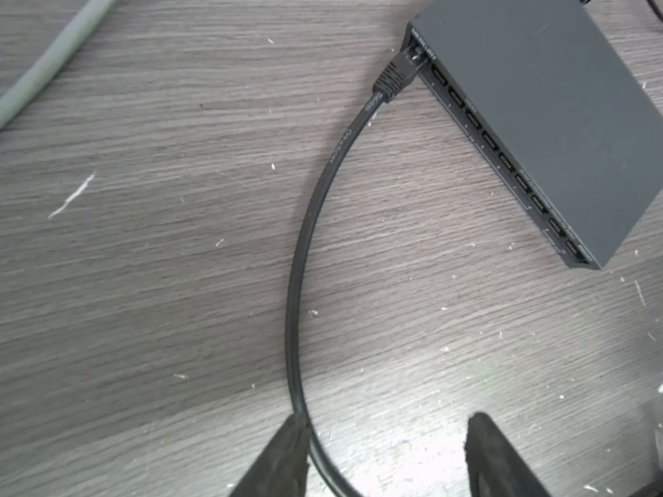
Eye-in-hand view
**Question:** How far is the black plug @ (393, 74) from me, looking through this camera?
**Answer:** From the lens, the black plug @ (393, 74) is about 16.3 centimetres away.

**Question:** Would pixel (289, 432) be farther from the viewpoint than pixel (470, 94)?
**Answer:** No.

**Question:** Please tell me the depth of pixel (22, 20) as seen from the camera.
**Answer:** The photo places pixel (22, 20) at a depth of 16.7 centimetres.

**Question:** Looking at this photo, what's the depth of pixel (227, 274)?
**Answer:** The estimated depth of pixel (227, 274) from the camera is 16.2 centimetres.

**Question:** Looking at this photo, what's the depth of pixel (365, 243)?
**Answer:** The camera sees pixel (365, 243) at a depth of 16.9 centimetres.

